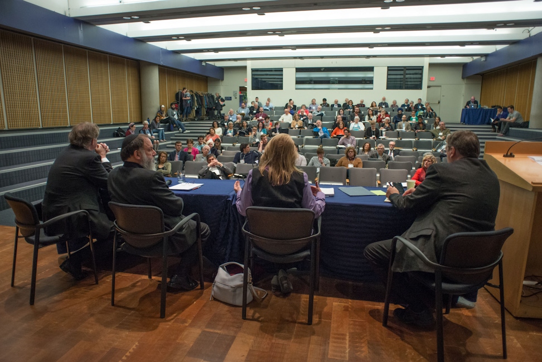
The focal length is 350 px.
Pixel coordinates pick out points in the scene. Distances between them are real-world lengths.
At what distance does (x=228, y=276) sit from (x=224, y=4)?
644 centimetres

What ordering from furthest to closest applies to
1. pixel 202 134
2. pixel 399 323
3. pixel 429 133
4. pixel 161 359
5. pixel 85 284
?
pixel 202 134 → pixel 429 133 → pixel 85 284 → pixel 399 323 → pixel 161 359

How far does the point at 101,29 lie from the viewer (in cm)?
962

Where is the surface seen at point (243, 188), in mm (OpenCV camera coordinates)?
(-208, 59, 2611)

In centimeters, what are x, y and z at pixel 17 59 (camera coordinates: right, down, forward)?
(-582, -277, 793)

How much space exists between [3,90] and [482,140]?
47.4ft

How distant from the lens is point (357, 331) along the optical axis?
92.4 inches

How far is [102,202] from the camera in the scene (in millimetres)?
3270

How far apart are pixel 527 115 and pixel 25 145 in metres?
15.8

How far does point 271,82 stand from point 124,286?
49.8ft

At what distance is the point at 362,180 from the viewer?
521 centimetres

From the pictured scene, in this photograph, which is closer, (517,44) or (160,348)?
(160,348)

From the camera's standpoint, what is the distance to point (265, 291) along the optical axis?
2826 millimetres

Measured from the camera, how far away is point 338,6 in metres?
7.46

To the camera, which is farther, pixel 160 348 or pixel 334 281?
pixel 334 281

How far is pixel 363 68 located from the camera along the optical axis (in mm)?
16141

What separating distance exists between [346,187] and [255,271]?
3.89 feet

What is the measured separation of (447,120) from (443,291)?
17.8 meters

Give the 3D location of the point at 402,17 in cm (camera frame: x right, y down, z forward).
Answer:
(343, -425, 902)

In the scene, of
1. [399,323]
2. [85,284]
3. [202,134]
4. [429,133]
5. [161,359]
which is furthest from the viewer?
[202,134]

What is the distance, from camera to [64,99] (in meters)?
9.41

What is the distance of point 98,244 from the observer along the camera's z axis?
321cm
